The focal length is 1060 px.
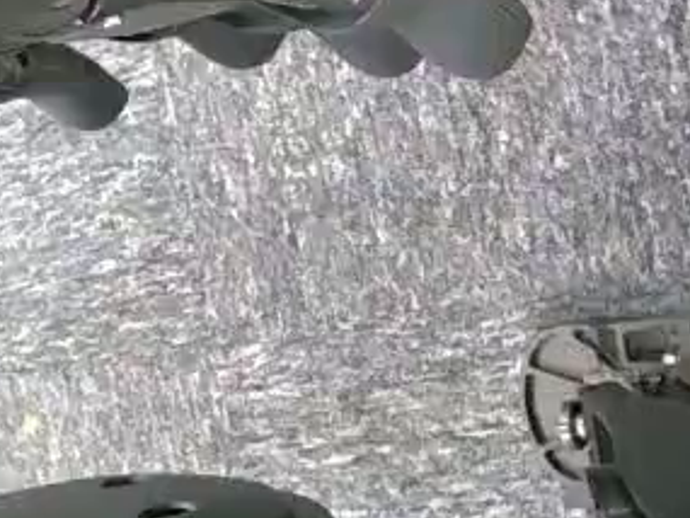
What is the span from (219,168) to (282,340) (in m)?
0.11

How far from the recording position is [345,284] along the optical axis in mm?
589

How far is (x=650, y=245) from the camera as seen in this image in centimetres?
49.9

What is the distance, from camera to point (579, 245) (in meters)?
0.52

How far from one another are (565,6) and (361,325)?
195 mm

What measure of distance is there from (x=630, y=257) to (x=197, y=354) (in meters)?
0.27

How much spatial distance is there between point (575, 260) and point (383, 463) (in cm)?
15.7

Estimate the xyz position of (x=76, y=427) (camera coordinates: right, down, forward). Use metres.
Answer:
(-0.188, 0.118, 0.713)

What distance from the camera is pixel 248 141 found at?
0.62 m

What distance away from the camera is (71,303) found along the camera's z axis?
70.7cm

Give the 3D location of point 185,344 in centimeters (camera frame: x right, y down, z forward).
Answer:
(-10.2, 5.4, 65.4)

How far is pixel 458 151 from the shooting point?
54.7 cm

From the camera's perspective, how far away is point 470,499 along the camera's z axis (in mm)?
557

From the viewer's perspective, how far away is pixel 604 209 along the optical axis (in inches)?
20.09

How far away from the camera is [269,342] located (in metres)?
0.62

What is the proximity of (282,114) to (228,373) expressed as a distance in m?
0.16

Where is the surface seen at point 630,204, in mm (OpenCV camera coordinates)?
(130, -24, 504)

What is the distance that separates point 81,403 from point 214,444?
0.12m
